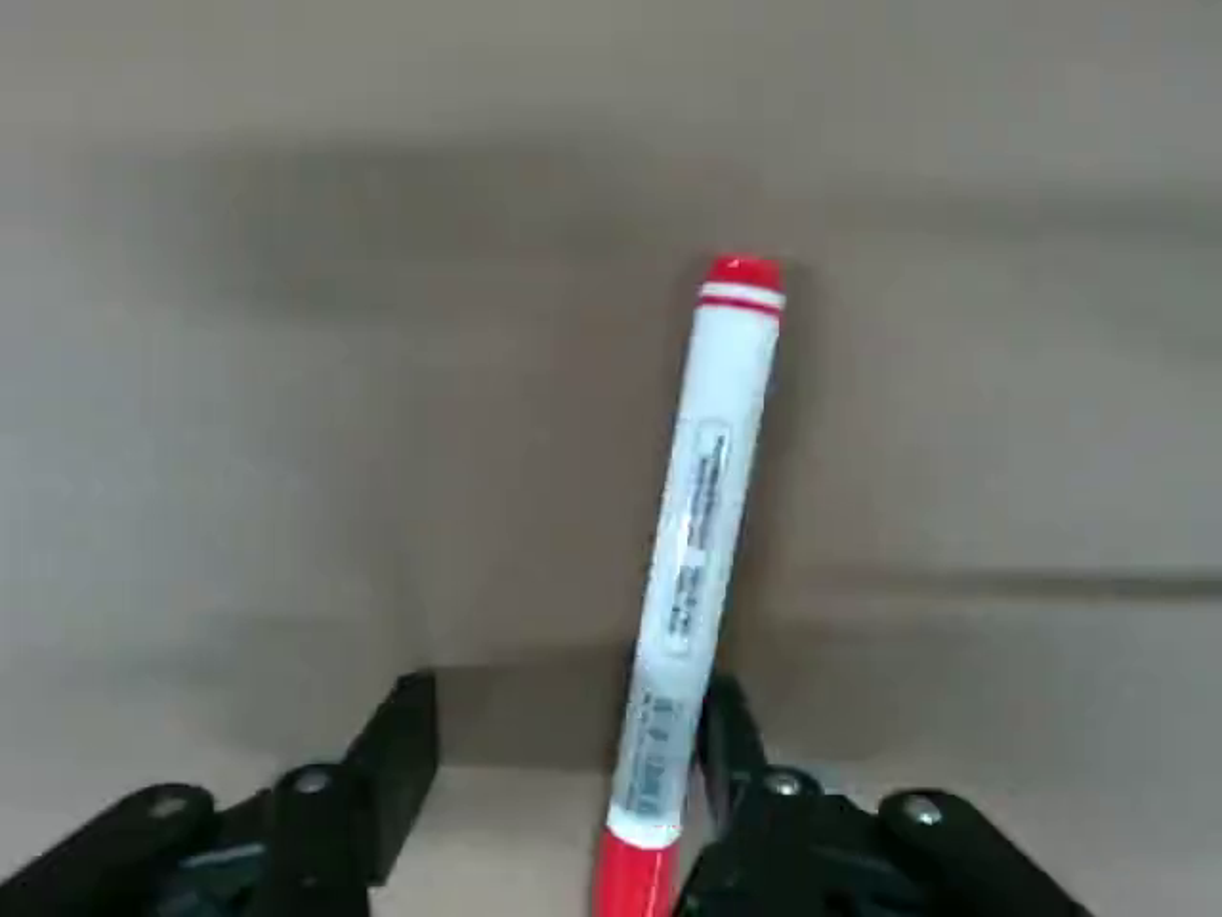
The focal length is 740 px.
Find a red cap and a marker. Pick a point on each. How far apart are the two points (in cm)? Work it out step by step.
Red cap: at (732, 268), depth ≈ 12.6 cm
Marker: at (739, 304), depth ≈ 12.4 cm
Gap across the image ≈ 0.7 cm
Depth gap = 12.6 - 12.4 = 0.2 cm
Distance = √(gap across the image² + depth gap²) = √(0.7² + 0.2²) = 0.7 cm
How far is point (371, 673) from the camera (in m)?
0.15
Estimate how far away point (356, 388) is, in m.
0.14
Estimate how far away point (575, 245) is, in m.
0.14
